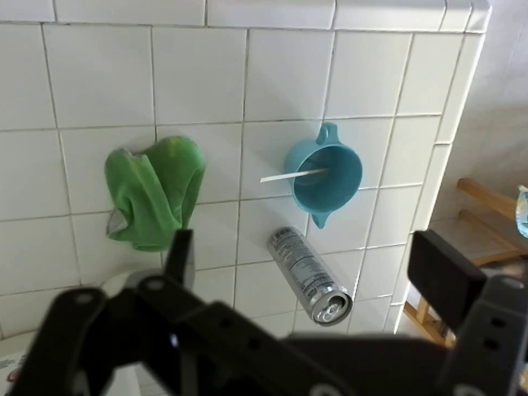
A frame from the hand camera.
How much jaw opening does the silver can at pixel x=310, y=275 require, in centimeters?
Approximately 5.3cm
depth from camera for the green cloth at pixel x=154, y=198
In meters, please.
Approximately 0.493m
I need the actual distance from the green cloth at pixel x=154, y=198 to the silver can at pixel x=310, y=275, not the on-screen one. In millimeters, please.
Approximately 215mm
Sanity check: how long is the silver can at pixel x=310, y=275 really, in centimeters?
Approximately 15.6cm
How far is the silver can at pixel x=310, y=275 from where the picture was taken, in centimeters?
Approximately 50.5cm
